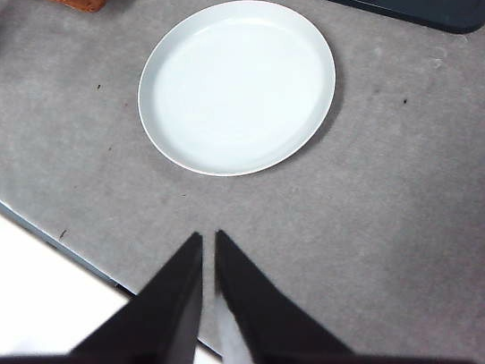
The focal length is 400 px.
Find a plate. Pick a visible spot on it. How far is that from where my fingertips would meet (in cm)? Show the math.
Where the fingertips would meet: pixel (209, 245), depth ~ 12.3 cm
Plate: pixel (236, 90), depth ~ 38.7 cm
Ahead = object depth - fingertip depth = 38.7 - 12.3 = 26.4 cm
Right of the fingertips ~ 2.8 cm
Down from the fingertips ~ -8.5 cm
Distance = sqrt(ahead**2 + right**2 + down**2) = sqrt(26.4**2 + 2.8**2 + (-8.5)**2) = 27.9 cm
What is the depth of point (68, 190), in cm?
39.6
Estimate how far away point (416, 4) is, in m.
0.370
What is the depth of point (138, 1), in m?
0.466
